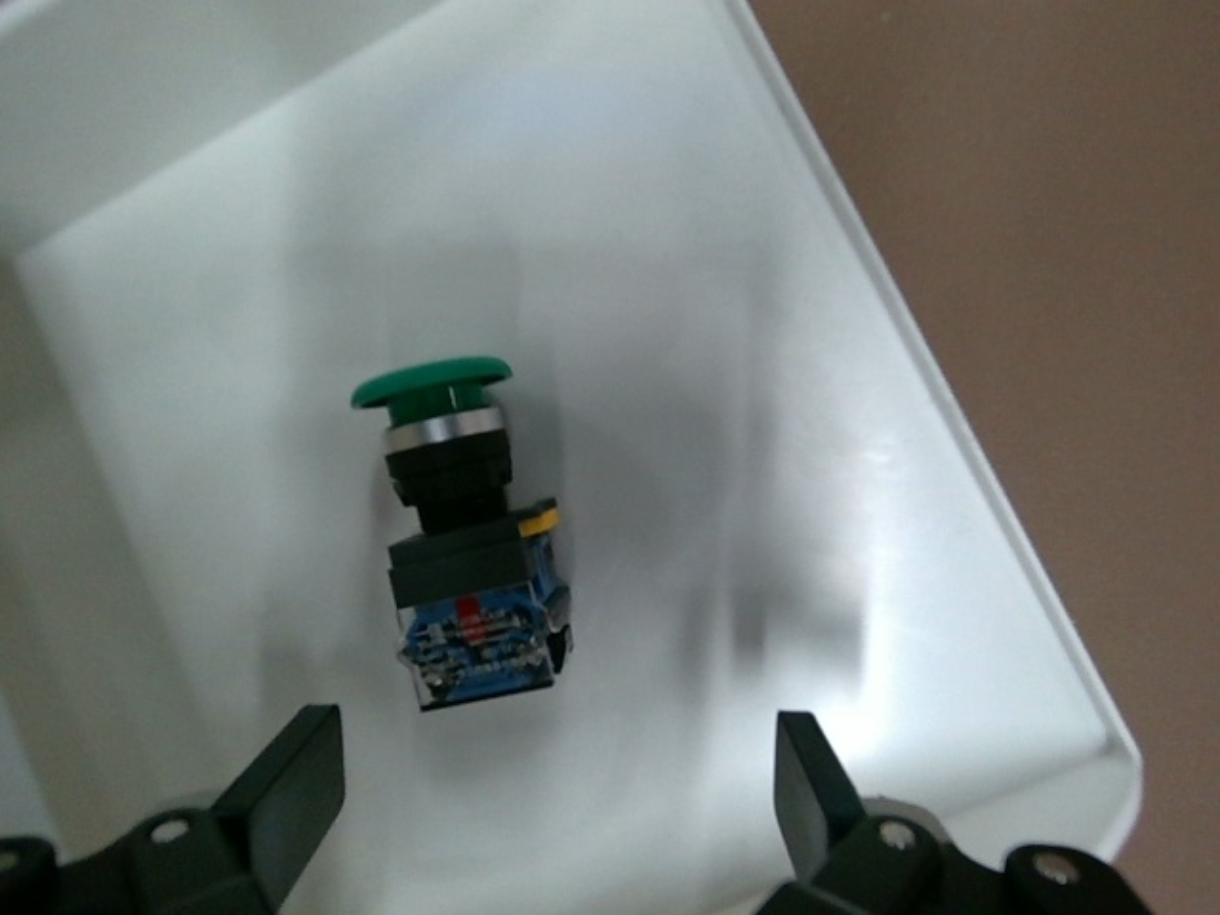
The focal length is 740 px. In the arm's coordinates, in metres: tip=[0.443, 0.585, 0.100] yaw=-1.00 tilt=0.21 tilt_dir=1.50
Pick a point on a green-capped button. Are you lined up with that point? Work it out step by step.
Green-capped button: pixel (456, 546)
Where the gripper would land: (595, 682)
Offset right in the image ≈ -0.025 m
Offset up in the image ≈ 0.040 m
Image right, in the arm's axes = (cos(yaw), sin(yaw)) = (cos(-1.00), sin(-1.00)) = (0.540, -0.841)
Image up, in the arm's axes = (-sin(yaw), cos(yaw)) = (0.841, 0.540)
Move = offset right × image right + offset up × image up = -0.025 × (0.540, -0.841) + 0.040 × (0.841, 0.540) = (0.020, 0.043) m
Target = tip + move = (0.443, 0.585) + (0.020, 0.043) = (0.463, 0.628) m
Length of the move = √(0.020² + 0.043²) = 0.047 m
Lined up (within 0.02 m)? 0.047 ≥ 0.02, so no
